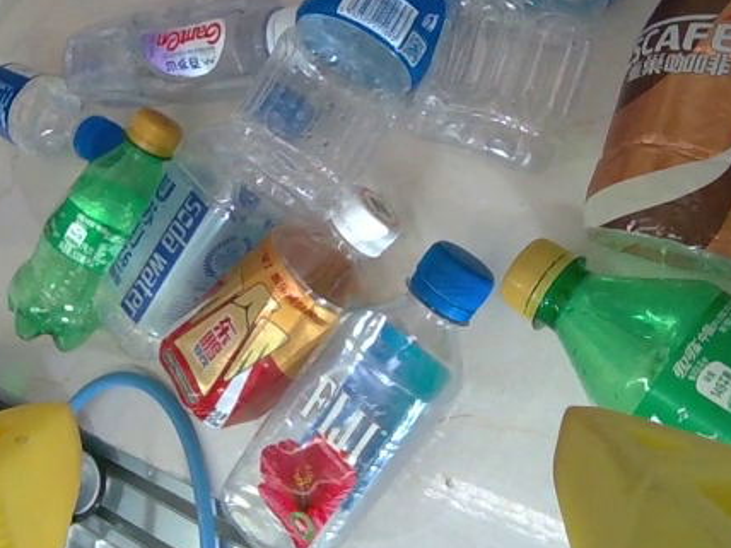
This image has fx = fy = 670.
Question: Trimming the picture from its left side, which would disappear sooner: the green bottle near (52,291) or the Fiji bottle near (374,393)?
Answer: The green bottle

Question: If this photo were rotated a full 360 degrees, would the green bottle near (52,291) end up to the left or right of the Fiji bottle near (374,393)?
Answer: Left

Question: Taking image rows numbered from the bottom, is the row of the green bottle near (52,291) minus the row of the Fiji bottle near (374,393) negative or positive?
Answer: Positive

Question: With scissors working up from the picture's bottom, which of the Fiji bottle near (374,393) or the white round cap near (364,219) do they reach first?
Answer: The Fiji bottle

